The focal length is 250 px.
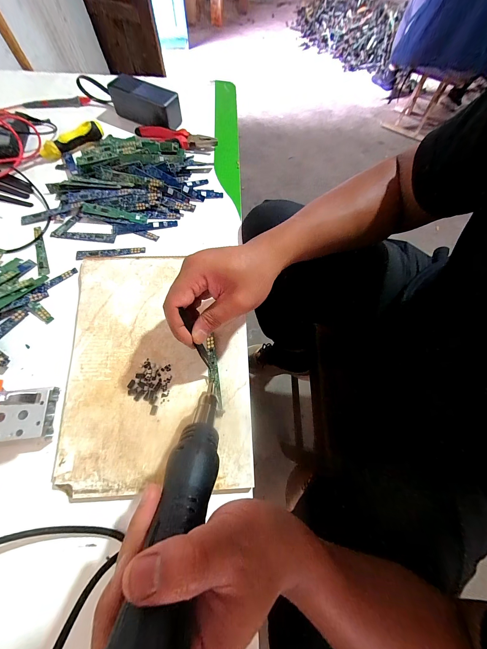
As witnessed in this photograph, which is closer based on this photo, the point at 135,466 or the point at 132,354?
the point at 135,466

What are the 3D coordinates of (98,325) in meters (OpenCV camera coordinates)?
(-0.190, 0.001, 0.320)

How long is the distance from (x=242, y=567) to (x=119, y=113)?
0.735m

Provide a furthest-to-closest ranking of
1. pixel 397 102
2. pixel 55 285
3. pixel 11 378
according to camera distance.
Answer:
pixel 397 102 → pixel 55 285 → pixel 11 378

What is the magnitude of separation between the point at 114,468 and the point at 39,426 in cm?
9.2

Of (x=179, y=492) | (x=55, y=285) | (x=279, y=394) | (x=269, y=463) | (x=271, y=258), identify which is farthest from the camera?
(x=279, y=394)

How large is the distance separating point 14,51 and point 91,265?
0.988 meters

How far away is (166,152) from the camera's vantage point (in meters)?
0.428

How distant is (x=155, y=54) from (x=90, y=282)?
1.694 m

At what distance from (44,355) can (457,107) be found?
8.318ft

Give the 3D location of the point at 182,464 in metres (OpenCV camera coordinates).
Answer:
(-0.044, 0.101, 0.177)

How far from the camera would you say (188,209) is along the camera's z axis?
0.412 metres

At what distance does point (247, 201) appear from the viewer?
1.328 meters

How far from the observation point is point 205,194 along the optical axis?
42.7cm

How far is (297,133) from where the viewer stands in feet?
5.156

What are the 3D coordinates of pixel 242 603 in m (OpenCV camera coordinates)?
(-0.001, 0.151, 0.133)

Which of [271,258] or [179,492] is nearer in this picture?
[179,492]

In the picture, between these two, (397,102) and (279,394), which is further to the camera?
(397,102)

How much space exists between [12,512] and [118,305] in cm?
24.1

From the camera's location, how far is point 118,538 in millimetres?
241

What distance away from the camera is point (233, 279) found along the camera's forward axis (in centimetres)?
23.2

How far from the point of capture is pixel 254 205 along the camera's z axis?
133.9cm

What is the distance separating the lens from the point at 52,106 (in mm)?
489
